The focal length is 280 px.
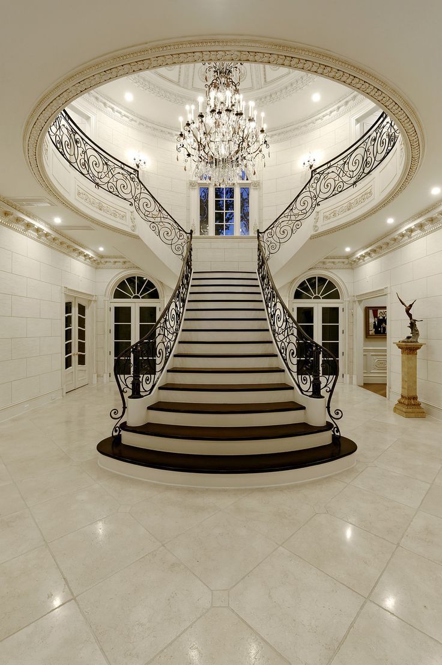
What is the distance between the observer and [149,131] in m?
8.07

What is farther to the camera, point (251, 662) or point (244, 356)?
point (244, 356)

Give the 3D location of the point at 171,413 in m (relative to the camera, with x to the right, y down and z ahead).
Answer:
(-0.54, 0.89, 3.05)

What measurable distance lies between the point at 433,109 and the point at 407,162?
2.86 feet

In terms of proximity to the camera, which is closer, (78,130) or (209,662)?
(209,662)

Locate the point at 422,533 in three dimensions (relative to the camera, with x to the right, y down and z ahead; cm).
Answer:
(140, 139, 192)

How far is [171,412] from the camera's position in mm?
3049

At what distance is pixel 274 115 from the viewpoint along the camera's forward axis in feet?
25.6

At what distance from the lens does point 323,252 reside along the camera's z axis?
249 inches

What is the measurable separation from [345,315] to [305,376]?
4.82 meters

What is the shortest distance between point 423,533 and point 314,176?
6.30 m

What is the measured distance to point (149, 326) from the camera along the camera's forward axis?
26.5 ft

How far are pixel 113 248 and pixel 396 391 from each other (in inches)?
280

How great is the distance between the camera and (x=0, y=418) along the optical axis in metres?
4.41

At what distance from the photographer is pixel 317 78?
271 inches

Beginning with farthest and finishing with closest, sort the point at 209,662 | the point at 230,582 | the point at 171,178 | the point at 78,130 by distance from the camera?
the point at 171,178, the point at 78,130, the point at 230,582, the point at 209,662

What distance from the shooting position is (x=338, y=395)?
6.23 m

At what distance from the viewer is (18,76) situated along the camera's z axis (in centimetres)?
224

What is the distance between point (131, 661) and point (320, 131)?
997 centimetres

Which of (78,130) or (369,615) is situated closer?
(369,615)

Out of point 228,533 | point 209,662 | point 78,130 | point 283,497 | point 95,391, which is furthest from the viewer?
point 95,391

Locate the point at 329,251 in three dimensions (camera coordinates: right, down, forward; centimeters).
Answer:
(246, -185, 631)

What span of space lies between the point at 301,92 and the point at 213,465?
8.92 metres
